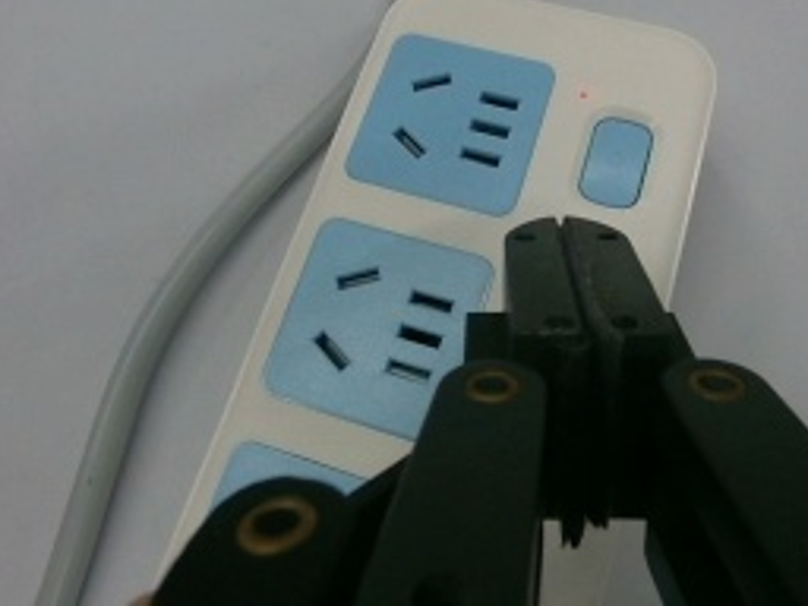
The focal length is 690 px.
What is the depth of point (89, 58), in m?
0.181
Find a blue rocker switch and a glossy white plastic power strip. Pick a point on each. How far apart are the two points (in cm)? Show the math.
Blue rocker switch: pixel (613, 162), depth ~ 13.0 cm
Glossy white plastic power strip: pixel (531, 187), depth ~ 12.9 cm
Difference in the image plane ~ 1.6 cm
Depth difference = 13.0 - 12.9 = 0.1 cm
Total distance = sqrt(difference in the image plane**2 + depth difference**2) = sqrt(1.6**2 + 0.1**2) = 1.6 cm
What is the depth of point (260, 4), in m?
0.184
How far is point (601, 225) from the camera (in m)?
0.112
